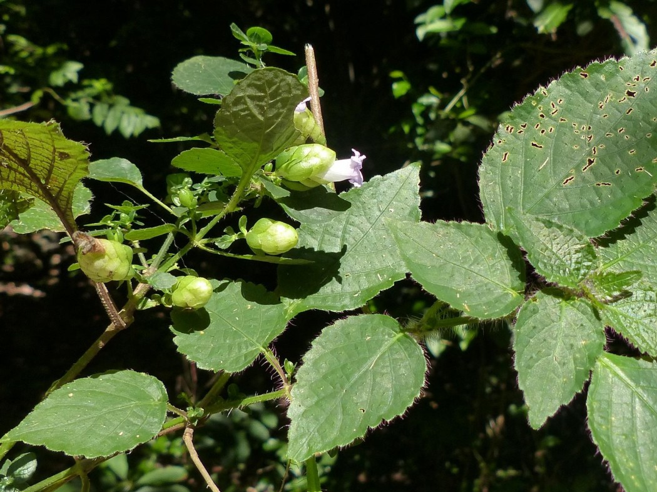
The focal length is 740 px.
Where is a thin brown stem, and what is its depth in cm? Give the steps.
Position in the image: (314, 87)
Opposite edges: (308, 44), (323, 135)
Size in the image = sqrt((323 - 308)^2 + (135 - 44)^2) = 92 px
Real size: about 3.4 cm
Distance from the camera = focal length * real size / size in the image = 740 * 3.4 / 92 = 27.3 cm
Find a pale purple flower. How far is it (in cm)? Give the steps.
Position in the image: (345, 170)
Opposite edges: (316, 179), (361, 164)
Size in the image = sqrt((361 - 316)^2 + (179 - 164)^2) = 47 px
Real size: about 1.7 cm
Distance from the camera = focal length * real size / size in the image = 740 * 1.7 / 47 = 26.8 cm
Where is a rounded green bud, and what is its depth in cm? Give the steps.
Position in the image: (304, 162)
Opposite edges: (276, 168), (335, 154)
Size in the image = sqrt((335 - 276)^2 + (168 - 154)^2) = 61 px
Real size: about 2.0 cm
Distance from the camera = focal length * real size / size in the image = 740 * 2.0 / 61 = 24.3 cm
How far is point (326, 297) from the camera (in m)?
0.262
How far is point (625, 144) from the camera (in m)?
0.262
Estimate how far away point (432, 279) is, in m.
0.241
